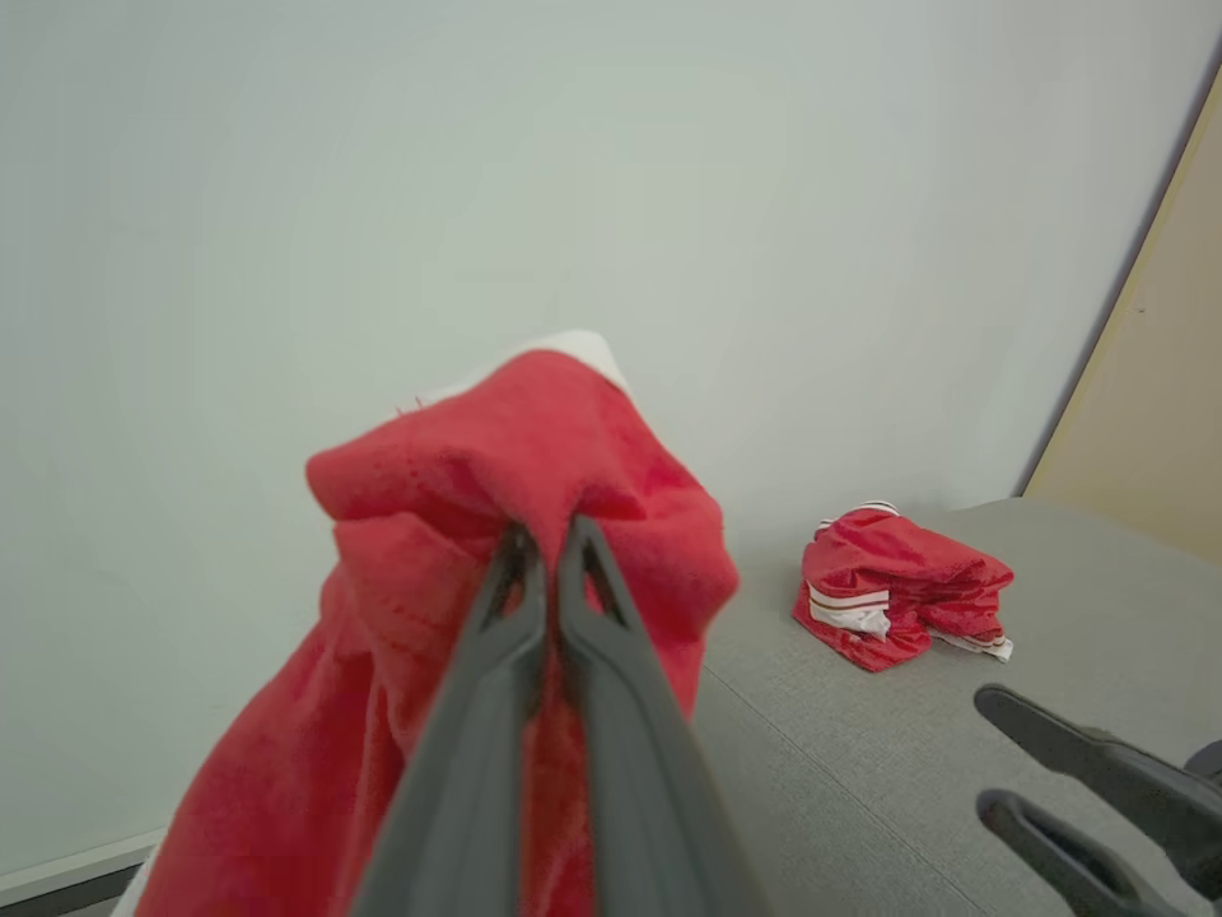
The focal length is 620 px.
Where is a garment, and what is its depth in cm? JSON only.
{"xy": [899, 587], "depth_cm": 55.9}
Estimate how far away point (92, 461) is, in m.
0.44
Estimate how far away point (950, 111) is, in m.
0.77
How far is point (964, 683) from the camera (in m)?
0.53
